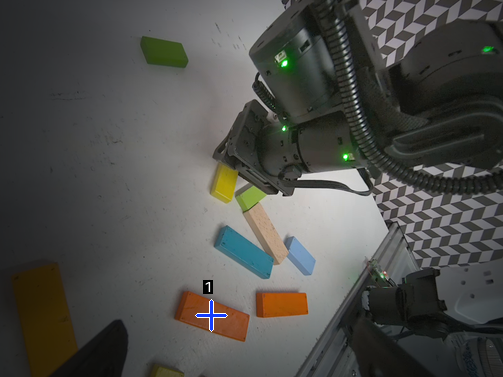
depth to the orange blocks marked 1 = 259 millimeters
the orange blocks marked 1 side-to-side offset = left by 20 millimeters
